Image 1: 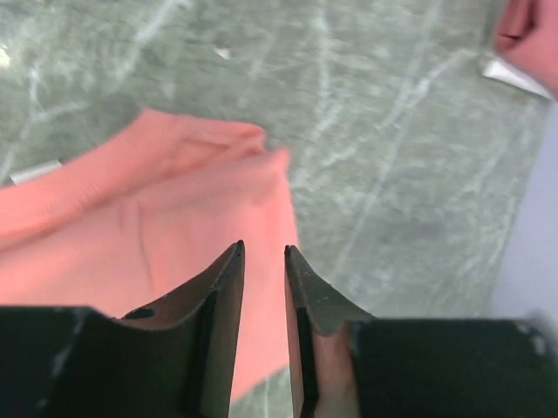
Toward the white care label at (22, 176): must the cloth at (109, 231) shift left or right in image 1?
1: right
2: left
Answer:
2
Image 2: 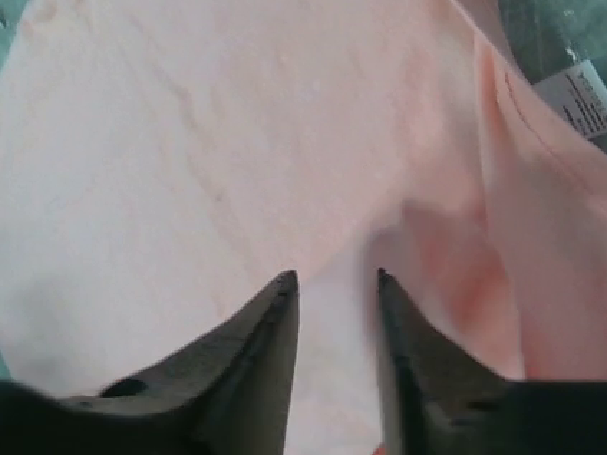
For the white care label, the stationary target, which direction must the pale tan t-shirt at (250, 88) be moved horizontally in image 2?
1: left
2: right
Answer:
2
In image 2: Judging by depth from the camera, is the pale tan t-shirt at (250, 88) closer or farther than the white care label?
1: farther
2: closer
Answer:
1
